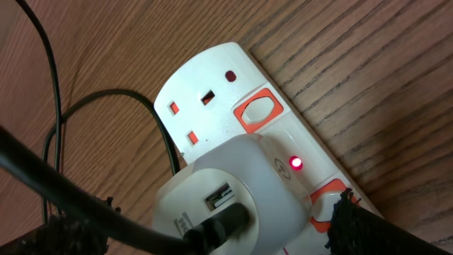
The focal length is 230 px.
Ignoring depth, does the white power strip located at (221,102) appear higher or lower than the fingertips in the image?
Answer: The white power strip located at (221,102) is higher in the image.
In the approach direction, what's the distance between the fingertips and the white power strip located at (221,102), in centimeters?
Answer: Something like 5 cm.
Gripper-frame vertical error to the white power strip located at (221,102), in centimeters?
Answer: Move the gripper 3 cm up.
